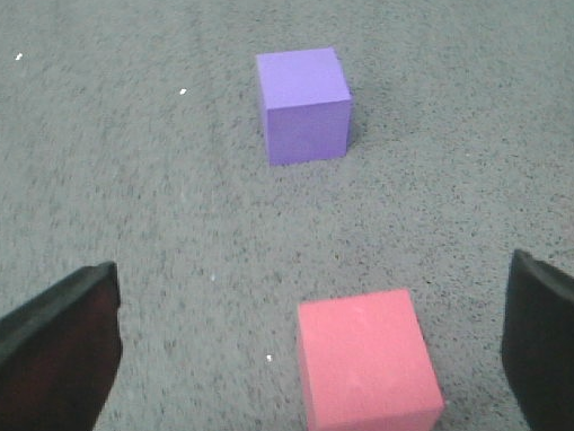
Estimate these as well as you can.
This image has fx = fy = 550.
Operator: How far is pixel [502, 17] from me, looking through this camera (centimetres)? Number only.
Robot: 53.9
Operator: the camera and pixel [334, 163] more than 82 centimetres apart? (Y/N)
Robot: N
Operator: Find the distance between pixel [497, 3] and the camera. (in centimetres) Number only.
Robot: 55.4
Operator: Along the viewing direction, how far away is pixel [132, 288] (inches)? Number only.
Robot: 14.4
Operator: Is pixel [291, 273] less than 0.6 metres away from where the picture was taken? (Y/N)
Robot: Y
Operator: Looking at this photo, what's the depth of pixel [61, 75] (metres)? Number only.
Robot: 0.491
